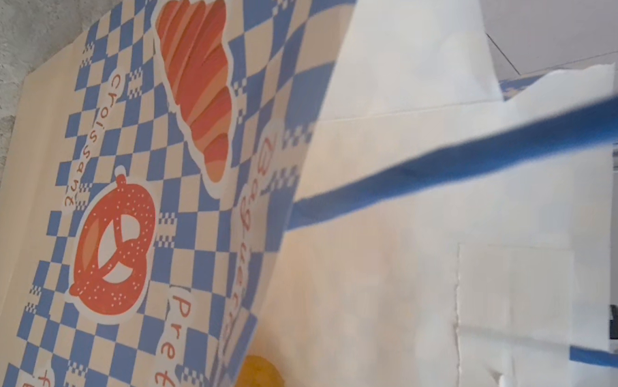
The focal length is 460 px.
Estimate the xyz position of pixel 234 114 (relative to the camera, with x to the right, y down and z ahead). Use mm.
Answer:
(-21, -20, 123)

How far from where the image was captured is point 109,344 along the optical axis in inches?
5.61

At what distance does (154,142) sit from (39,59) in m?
0.192

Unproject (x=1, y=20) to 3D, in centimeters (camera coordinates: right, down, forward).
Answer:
(-19.9, -10.6, 26.1)

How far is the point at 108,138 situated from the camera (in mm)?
174

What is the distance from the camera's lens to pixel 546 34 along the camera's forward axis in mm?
637

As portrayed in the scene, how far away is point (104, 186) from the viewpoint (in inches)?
6.61

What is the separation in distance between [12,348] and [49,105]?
0.127 metres

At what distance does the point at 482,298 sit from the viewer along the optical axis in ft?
0.863

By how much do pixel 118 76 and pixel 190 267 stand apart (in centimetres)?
9.4

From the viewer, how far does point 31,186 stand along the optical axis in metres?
0.224

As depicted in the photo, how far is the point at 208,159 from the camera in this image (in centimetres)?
13.1

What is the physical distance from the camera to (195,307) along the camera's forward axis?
0.403 feet

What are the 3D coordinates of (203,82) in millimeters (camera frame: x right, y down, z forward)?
(-33, -32, 138)

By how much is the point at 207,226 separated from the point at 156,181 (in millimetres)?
34

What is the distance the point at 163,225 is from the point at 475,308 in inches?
7.26

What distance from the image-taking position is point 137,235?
0.487ft
